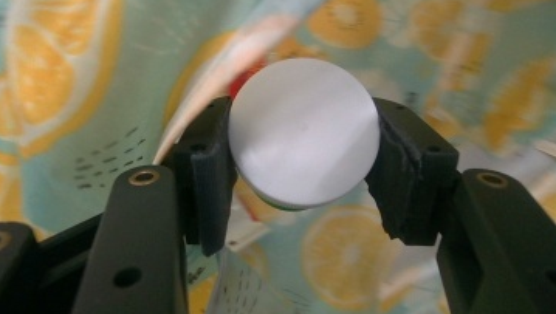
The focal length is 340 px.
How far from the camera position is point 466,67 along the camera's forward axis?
0.201 metres

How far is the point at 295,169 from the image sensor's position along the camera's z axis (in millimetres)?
91

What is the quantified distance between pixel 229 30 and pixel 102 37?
3.05 inches

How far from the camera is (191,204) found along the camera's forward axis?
0.083 m

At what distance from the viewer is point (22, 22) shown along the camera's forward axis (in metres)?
0.204

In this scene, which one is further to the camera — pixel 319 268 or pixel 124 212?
pixel 319 268

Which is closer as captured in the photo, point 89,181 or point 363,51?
point 89,181

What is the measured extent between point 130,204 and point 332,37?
0.567 feet

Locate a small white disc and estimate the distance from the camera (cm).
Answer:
(304,132), 9.3 cm

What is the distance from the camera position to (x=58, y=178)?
183 millimetres

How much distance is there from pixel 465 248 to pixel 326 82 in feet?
0.183

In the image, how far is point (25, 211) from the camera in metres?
0.178

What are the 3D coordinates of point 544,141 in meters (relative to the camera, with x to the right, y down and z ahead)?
(0.153, -0.009, 0.191)

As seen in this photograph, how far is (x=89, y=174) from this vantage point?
18.4 centimetres

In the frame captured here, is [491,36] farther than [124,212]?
Yes

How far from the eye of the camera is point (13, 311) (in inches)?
2.11

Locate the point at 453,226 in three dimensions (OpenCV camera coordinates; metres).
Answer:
(0.040, 0.016, 0.077)

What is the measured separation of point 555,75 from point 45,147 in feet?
0.983
